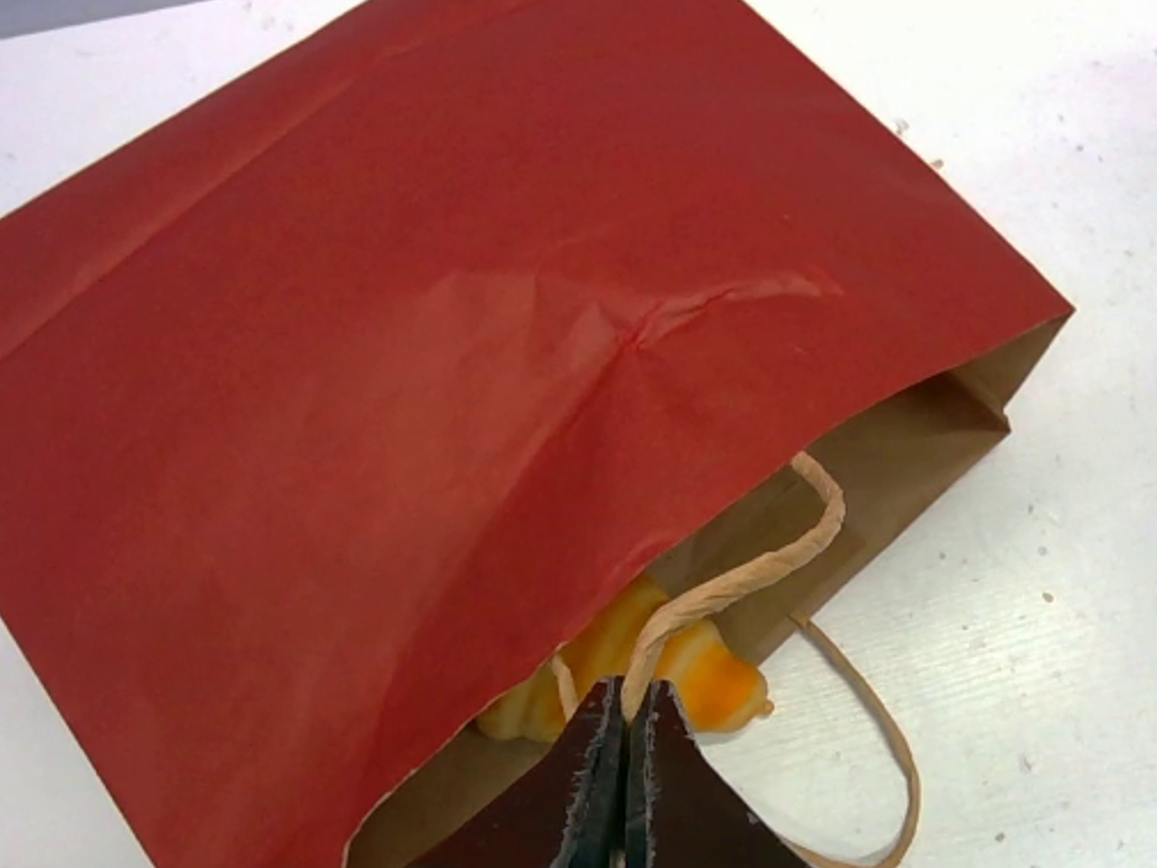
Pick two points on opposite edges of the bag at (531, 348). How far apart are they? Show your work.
Actual size ~ 29.9 cm
Edge pixels: (25, 652), (889, 134)
Apparent size = sqrt((889 - 25)**2 + (652 - 134)**2) = 1007 px
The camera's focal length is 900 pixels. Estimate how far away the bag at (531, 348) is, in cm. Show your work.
Depth = focal length * actual size / apparent size = 900 * 29.9 / 1007 = 26.7 cm
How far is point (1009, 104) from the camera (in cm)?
44.5
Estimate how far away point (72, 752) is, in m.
0.347
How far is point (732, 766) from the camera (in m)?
0.104
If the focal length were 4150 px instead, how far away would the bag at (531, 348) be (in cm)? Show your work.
Depth = focal length * actual size / apparent size = 4150 * 29.9 / 1007 = 123.2 cm
